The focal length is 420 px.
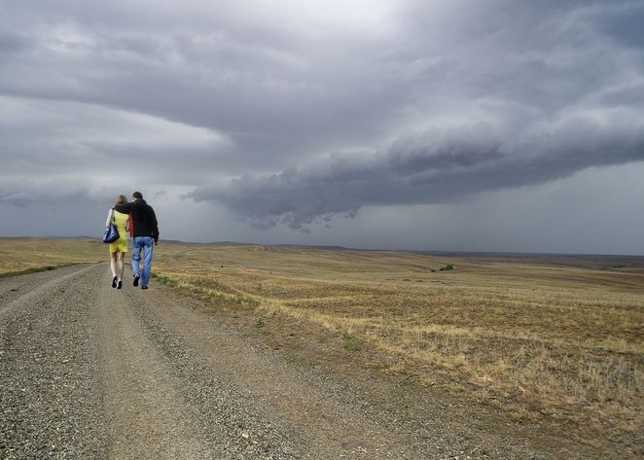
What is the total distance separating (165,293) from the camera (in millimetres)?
22460

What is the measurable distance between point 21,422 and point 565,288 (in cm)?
7119

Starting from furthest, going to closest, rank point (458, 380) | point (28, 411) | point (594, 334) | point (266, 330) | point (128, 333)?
point (594, 334)
point (266, 330)
point (128, 333)
point (458, 380)
point (28, 411)

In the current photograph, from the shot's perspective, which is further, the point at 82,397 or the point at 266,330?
the point at 266,330

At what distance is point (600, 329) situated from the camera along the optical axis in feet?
72.2

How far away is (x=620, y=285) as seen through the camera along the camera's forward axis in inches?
3100

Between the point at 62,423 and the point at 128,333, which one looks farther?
the point at 128,333

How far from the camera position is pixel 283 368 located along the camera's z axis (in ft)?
31.3

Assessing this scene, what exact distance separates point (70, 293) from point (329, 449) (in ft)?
60.6

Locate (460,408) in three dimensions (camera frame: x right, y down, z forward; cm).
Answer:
(251, 330, 756)

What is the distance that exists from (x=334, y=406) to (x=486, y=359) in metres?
7.29

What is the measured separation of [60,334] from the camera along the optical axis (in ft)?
36.4

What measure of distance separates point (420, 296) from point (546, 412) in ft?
103

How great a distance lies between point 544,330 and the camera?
21124 mm

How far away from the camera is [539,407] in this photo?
7887mm

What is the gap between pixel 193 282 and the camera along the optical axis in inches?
1320

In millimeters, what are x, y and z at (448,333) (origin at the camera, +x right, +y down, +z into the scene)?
(5397, 4489, 17880)

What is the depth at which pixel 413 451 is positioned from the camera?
5589mm

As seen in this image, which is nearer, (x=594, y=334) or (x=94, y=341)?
(x=94, y=341)

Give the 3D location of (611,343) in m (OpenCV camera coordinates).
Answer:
(11.70, 4.69, 17.19)

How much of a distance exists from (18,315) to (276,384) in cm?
1039

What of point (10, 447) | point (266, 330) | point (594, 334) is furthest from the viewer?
point (594, 334)

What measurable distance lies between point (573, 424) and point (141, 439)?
697cm
